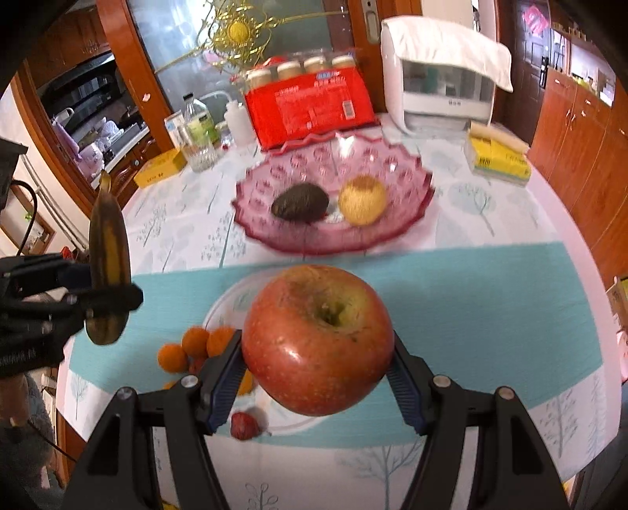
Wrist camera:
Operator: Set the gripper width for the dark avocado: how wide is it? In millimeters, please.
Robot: 76 millimeters.
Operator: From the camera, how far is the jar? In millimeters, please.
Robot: 535 millimeters.
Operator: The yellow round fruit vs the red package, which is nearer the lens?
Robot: The yellow round fruit.
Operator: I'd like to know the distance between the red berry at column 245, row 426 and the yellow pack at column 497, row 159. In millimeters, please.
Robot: 563 millimeters.
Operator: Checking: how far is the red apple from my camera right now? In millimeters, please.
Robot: 77 millimeters.
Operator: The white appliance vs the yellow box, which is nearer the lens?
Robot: The white appliance.
